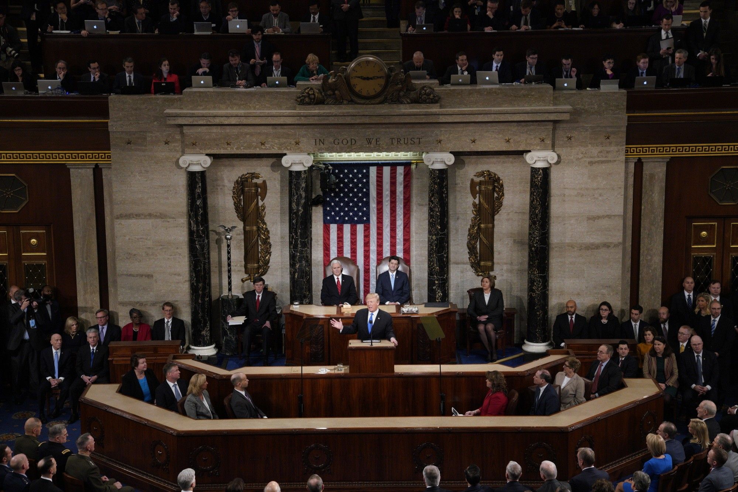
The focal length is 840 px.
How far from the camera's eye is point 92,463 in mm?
9055

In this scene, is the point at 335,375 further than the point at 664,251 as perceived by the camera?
No

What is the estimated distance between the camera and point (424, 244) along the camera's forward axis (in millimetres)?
15734

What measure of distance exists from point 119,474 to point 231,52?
25.3 ft

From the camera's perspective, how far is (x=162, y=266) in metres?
15.2

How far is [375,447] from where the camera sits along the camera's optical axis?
1016cm

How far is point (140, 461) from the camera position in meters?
10.5

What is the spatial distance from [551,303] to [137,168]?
7.81 m

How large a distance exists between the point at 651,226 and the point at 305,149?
250 inches

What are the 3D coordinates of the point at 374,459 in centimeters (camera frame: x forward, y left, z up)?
(1019, -7, -259)

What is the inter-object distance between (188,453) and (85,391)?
214 centimetres

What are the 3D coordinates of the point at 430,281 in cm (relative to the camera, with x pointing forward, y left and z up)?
(1534, -112, -65)

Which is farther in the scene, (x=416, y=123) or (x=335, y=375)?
(x=416, y=123)

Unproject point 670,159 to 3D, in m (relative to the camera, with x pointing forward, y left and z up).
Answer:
(14.96, -5.36, 1.54)

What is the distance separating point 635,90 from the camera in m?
14.6

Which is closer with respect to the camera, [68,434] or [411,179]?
[68,434]

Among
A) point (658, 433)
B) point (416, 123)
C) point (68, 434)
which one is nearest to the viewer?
point (658, 433)

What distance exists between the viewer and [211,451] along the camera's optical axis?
1014 cm

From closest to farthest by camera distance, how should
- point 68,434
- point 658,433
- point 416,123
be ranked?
point 658,433, point 68,434, point 416,123

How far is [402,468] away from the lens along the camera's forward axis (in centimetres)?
1019

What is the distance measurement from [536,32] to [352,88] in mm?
3922

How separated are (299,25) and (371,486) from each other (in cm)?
983

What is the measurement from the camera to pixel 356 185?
15.6 metres
